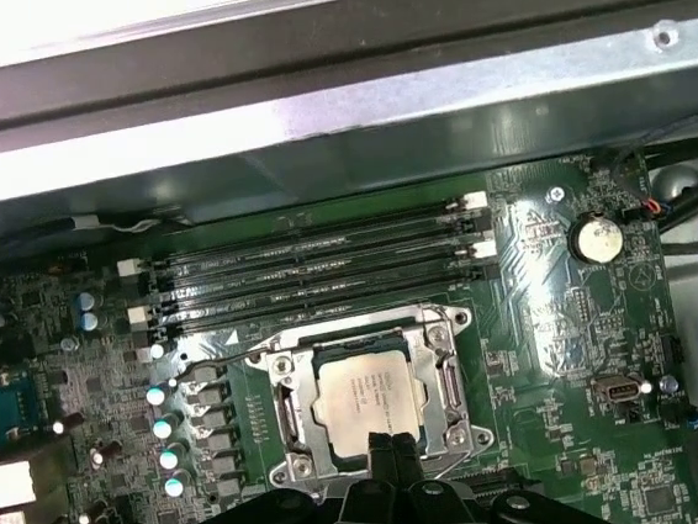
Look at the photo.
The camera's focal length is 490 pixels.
Input: Give me the range from the camera to the coin battery @ <597, 238>.
(A) 39.8 cm
(B) 21.0 cm
(C) 75.2 cm
Output: (B) 21.0 cm
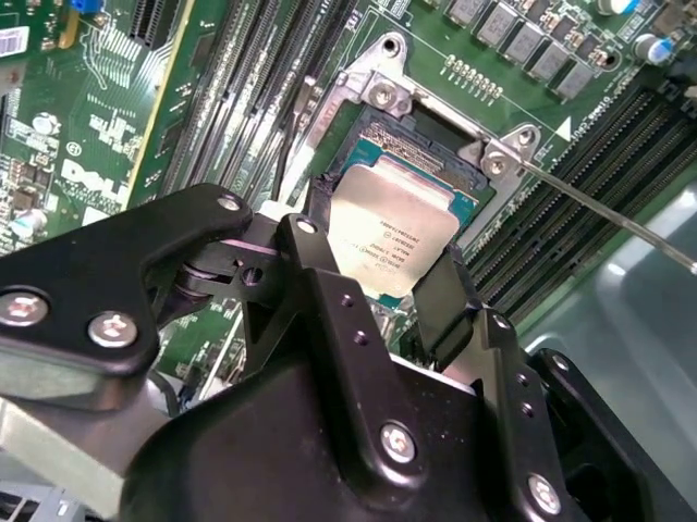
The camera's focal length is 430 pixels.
Input: Give me the range from the camera to the cpu @ <392, 233>.
(A) 14.7 cm
(B) 20.8 cm
(C) 10.4 cm
Output: (A) 14.7 cm
